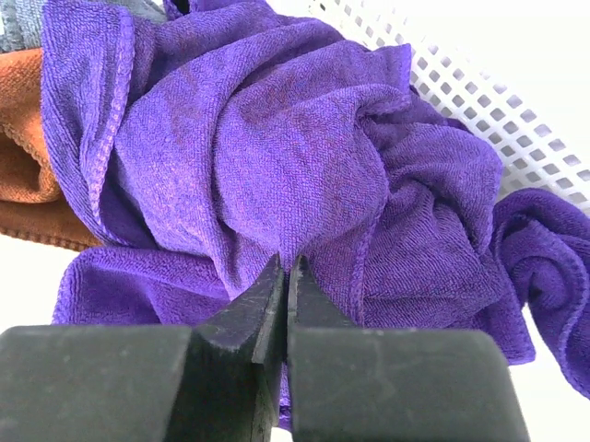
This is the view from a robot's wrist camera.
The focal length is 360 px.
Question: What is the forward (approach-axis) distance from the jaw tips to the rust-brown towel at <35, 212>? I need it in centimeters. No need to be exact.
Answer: 5cm

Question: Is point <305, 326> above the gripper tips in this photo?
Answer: no

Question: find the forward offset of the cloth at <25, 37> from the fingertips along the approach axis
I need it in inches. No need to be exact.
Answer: 3in

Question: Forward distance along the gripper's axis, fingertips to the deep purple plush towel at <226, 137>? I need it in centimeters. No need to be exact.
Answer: 3cm

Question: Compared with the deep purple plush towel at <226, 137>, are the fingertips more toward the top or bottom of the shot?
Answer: bottom

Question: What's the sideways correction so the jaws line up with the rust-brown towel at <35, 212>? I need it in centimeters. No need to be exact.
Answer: 14cm left

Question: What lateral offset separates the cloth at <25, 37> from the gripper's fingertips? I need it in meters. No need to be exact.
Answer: 0.11m left

